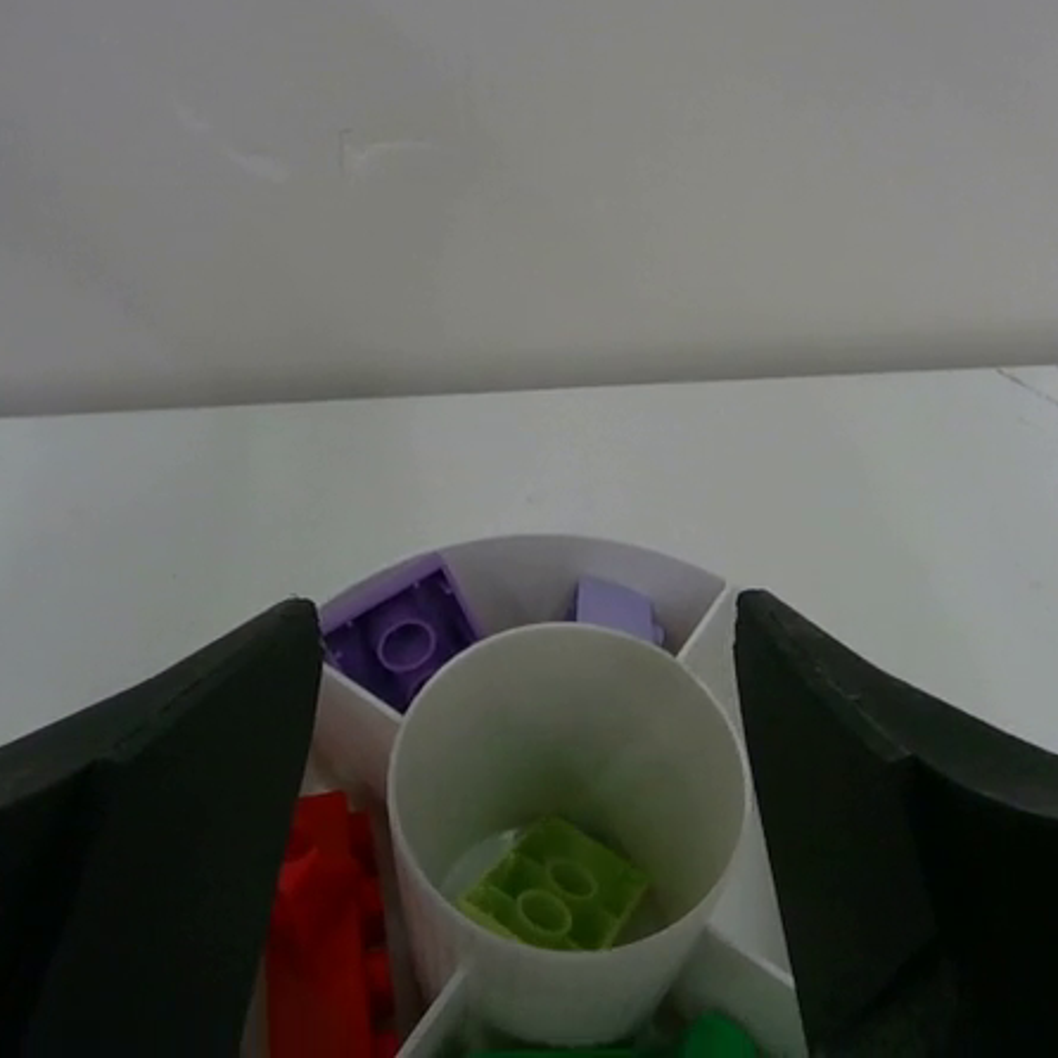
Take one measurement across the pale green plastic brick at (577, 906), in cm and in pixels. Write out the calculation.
Real size ≈ 2.8 cm
Edge pixels: (504, 859), (617, 933)
Size in pixels = √((617 − 504)² + (933 − 859)²) = 135 px
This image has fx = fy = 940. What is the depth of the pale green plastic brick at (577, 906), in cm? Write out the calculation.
Depth = focal length × real size / size in pixels = 940 × 2.8 / 135 = 19.5 cm
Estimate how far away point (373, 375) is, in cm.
40.9
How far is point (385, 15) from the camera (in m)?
0.30
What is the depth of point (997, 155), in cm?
37.5
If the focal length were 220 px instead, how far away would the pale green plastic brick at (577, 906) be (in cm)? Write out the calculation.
Depth = focal length × real size / size in pixels = 220 × 2.8 / 135 = 4.6 cm
